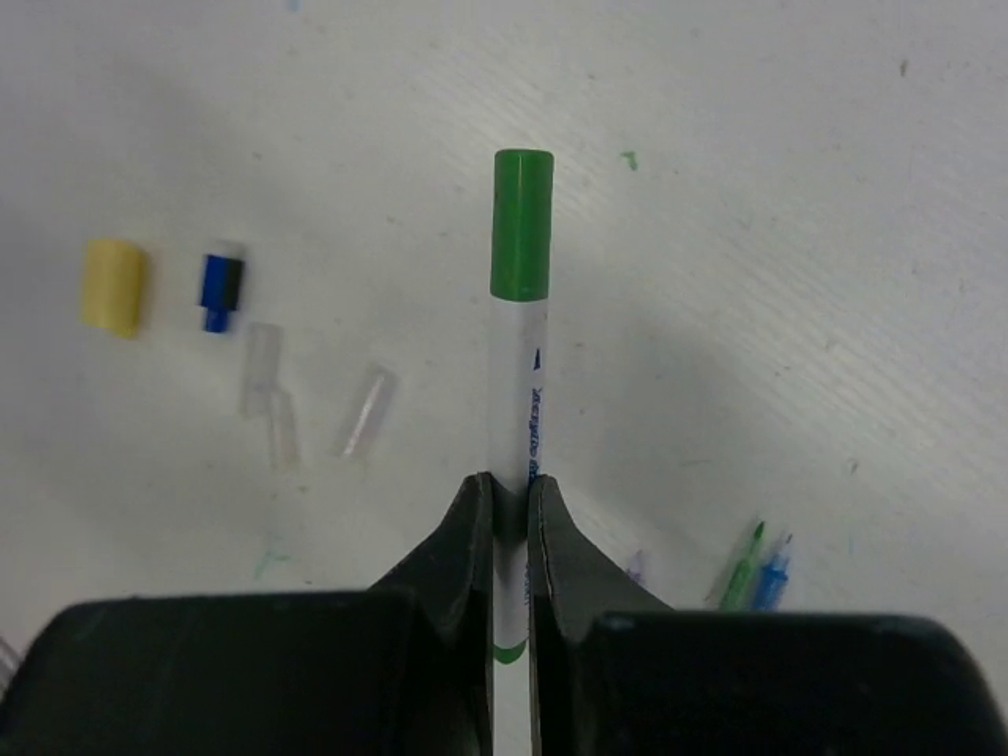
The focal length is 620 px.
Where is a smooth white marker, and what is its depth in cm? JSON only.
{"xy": [523, 172], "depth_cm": 11.9}
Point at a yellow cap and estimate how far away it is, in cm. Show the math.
Pixel: (114, 263)
Endpoints: (108, 327), (117, 240)
Size in the image = √((117 − 108)² + (327 − 240)²) = 87 px
Actual size ≈ 3.9 cm
Distance = focal length × actual size / size in the image = 620 × 3.9 / 87 = 27.8 cm
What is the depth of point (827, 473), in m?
0.208
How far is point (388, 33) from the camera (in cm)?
24.5
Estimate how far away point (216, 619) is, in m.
0.034
